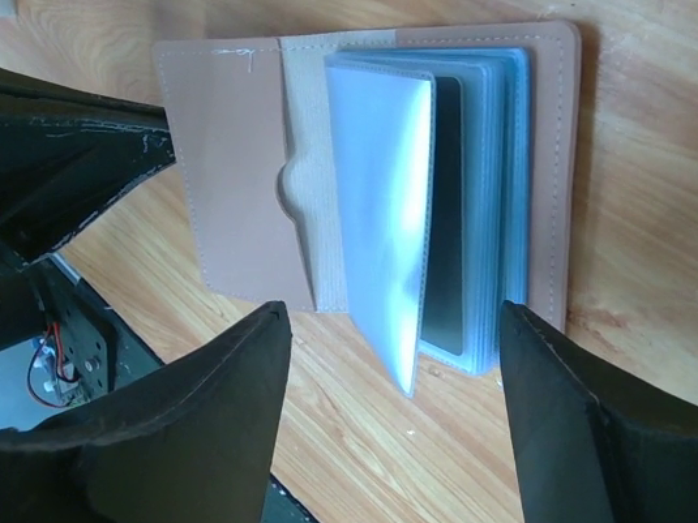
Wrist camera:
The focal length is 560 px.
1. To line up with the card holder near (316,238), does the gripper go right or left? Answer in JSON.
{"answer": "left"}
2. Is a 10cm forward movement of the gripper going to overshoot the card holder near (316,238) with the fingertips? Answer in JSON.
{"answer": true}
